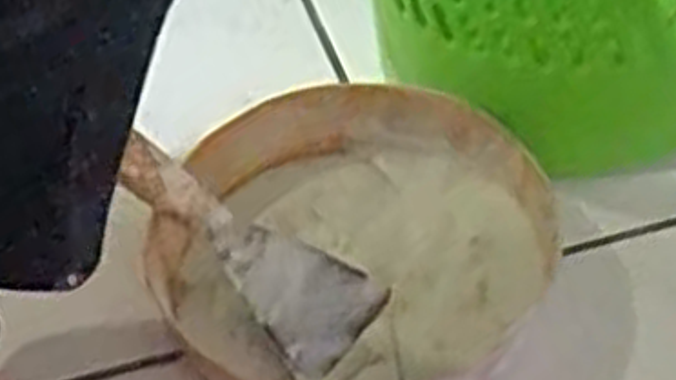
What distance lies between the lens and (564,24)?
1.995ft

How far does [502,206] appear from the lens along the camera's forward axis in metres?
0.65

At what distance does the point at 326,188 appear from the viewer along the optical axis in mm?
682

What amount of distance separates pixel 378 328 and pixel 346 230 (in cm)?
6.9

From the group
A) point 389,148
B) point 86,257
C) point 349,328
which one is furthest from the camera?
point 389,148

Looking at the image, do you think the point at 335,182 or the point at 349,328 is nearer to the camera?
the point at 349,328

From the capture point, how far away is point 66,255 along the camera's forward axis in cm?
40.3

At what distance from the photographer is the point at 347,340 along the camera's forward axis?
619 millimetres

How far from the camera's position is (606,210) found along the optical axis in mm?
664

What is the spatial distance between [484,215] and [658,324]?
10.1cm

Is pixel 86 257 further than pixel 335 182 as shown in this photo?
No

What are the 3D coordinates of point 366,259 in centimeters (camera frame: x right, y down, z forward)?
(1.5, 3.6, 66.4)

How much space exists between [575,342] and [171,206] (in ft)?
0.68

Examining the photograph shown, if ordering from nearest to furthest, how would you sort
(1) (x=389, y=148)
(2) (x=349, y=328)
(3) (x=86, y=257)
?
(3) (x=86, y=257)
(2) (x=349, y=328)
(1) (x=389, y=148)

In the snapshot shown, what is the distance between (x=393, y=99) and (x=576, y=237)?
0.12 metres

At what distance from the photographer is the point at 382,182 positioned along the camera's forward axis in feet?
2.23

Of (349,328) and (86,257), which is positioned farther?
(349,328)

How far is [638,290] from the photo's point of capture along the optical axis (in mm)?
634

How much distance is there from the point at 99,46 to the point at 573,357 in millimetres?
322

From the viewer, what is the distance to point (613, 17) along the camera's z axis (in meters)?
0.60

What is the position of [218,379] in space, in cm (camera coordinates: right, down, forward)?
(-5.6, 8.9, 59.7)

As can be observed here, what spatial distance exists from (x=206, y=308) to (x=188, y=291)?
13mm

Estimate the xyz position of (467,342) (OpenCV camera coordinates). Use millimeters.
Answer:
(62, 73, 608)
